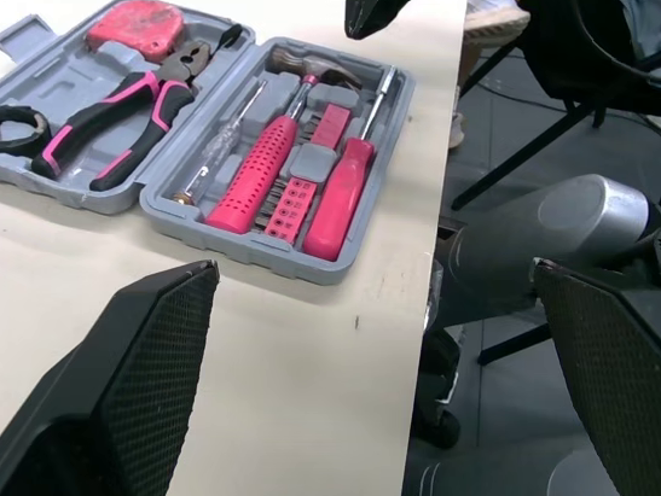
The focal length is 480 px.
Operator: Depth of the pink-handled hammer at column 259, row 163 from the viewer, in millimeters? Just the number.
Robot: 267
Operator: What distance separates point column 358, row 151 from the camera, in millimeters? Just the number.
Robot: 284
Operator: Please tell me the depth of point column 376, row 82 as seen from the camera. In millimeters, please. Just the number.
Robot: 349
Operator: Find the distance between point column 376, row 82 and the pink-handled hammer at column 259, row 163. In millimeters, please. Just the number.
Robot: 135
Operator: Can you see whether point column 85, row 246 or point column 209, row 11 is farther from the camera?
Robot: point column 209, row 11
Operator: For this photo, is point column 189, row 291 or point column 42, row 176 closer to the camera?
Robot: point column 189, row 291
